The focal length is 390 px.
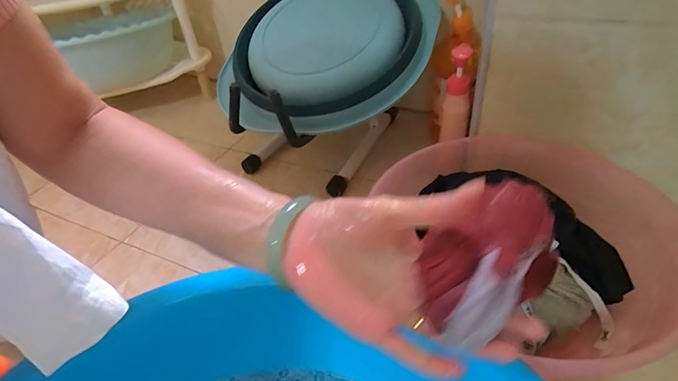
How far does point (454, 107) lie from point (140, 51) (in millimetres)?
779

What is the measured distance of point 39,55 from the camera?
24.9 cm

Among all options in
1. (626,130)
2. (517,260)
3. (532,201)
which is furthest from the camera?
(626,130)

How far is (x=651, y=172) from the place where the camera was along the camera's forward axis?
0.558m

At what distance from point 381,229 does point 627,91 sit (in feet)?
1.535

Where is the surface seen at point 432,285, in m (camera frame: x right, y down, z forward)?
(0.055, 0.056, 0.233)

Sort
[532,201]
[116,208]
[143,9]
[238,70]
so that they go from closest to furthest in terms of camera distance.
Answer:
[532,201] < [116,208] < [238,70] < [143,9]

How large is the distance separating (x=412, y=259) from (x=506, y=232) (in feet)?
0.201

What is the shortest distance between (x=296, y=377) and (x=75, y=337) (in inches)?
9.01

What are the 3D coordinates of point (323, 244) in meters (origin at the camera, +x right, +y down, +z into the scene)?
(-0.010, 0.035, 0.254)

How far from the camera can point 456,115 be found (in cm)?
63.6

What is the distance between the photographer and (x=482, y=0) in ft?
2.417

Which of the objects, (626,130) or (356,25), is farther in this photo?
(356,25)

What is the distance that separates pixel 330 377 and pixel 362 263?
0.683 ft

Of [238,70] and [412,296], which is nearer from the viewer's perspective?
[412,296]

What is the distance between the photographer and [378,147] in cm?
86.6

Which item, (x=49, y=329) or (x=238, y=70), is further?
(x=238, y=70)

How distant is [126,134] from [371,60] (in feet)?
1.523

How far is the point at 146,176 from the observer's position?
11.17 inches

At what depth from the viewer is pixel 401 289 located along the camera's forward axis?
26.4 centimetres

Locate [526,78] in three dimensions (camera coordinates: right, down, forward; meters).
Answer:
(0.268, -0.160, 0.564)

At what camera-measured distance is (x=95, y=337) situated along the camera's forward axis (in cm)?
24.8

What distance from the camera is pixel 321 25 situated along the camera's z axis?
2.378 ft
